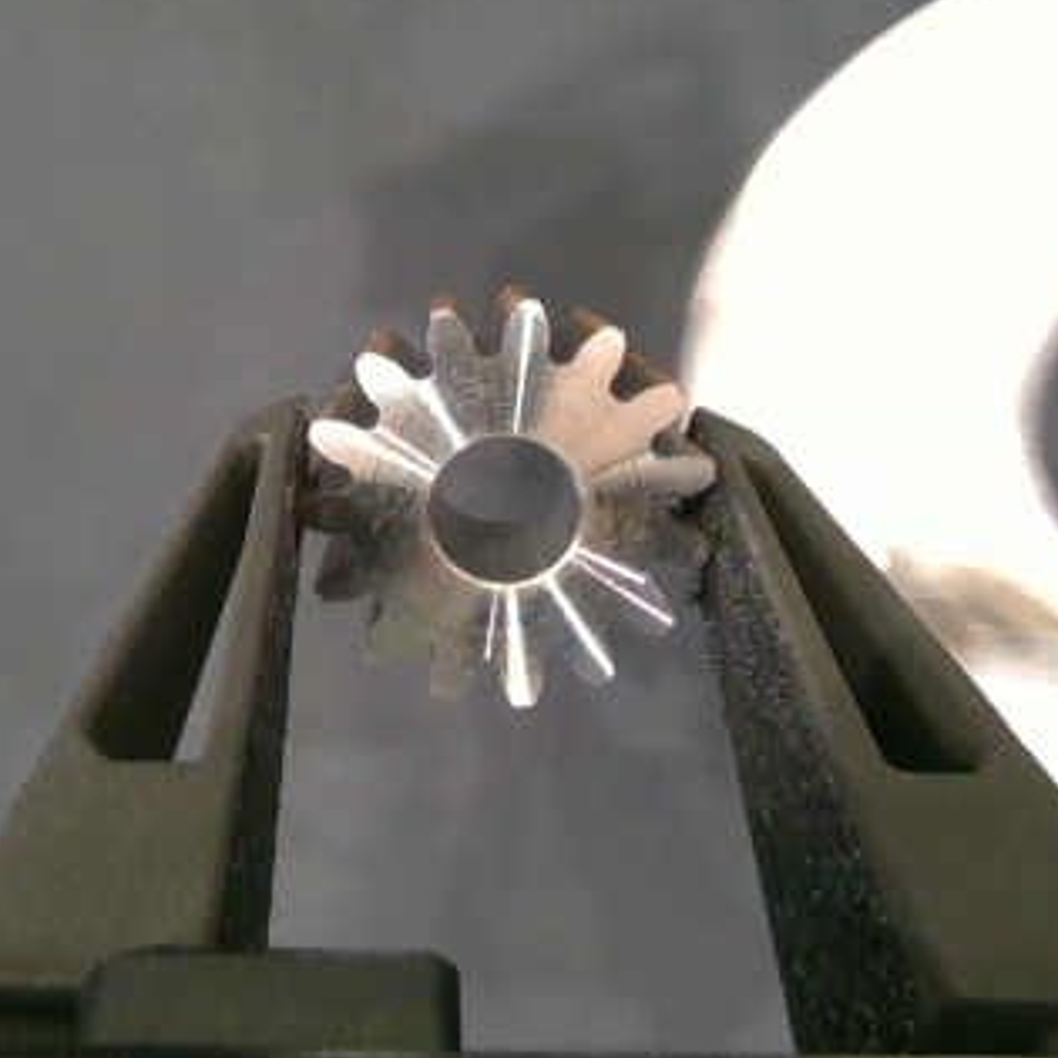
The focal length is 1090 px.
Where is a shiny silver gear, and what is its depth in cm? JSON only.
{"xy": [458, 619], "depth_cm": 11.2}
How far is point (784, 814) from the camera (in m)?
0.091
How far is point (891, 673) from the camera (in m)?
0.088
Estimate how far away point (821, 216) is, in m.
0.162
